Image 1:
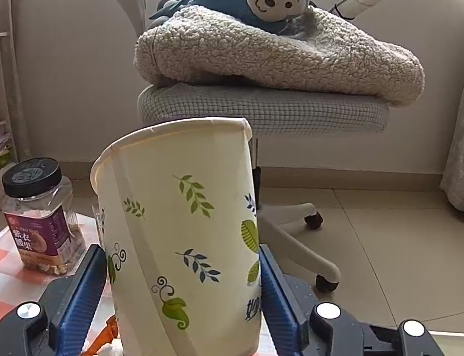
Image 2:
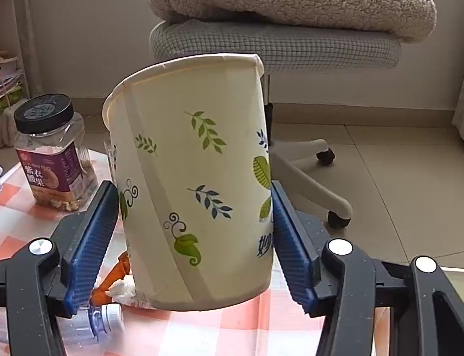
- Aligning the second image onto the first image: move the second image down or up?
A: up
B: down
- B
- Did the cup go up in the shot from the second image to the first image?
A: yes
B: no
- B
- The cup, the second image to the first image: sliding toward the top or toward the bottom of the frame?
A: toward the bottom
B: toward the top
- A
